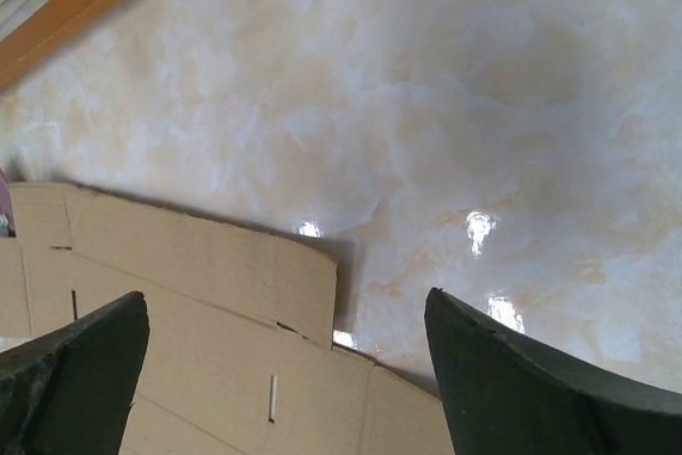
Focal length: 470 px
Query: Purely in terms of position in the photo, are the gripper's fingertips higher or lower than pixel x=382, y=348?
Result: Higher
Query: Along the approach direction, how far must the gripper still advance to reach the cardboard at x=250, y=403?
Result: 1.8cm
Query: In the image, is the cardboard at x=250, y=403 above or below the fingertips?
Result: Below
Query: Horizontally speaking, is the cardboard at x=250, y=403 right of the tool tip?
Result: No
